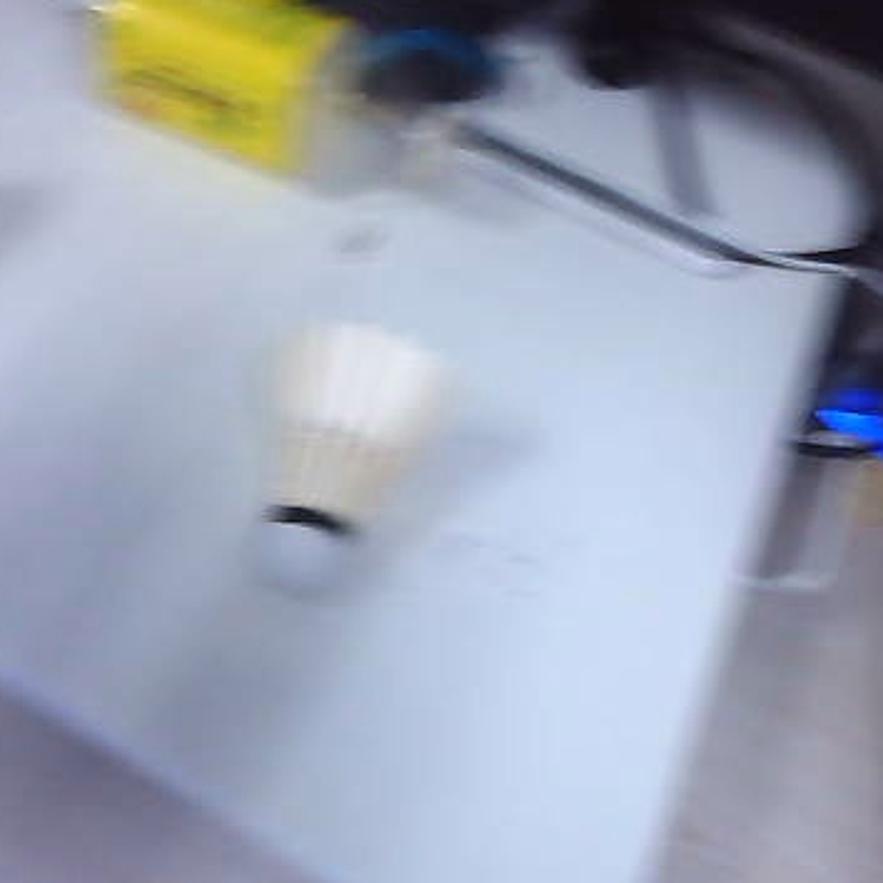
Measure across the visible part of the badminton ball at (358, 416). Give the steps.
Real span ≈ 7.3 cm
Opposite edges: (346, 548), (367, 327)
Apparent span = √((367 − 346)² + (548 − 327)²) = 222 px
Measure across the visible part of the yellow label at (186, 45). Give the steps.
Real span ≈ 8.8 cm
Opposite edges: (107, 14), (316, 96)
Apparent span = √((316 − 107)² + (96 − 14)²) = 225 px
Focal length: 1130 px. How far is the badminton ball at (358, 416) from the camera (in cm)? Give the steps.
Depth = focal length × real span / apparent span = 1130 × 7.3 / 222 = 37.2 cm
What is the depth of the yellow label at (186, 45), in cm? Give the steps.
Depth = focal length × real span / apparent span = 1130 × 8.8 / 225 = 44.2 cm
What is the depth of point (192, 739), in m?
0.336
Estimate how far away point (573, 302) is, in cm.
48.1
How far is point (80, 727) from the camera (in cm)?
33.7
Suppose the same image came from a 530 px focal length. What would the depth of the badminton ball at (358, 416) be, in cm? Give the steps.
Depth = focal length × real span / apparent span = 530 × 7.3 / 222 = 17.4 cm
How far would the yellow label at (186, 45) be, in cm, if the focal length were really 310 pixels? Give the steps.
Depth = focal length × real span / apparent span = 310 × 8.8 / 225 = 12.1 cm
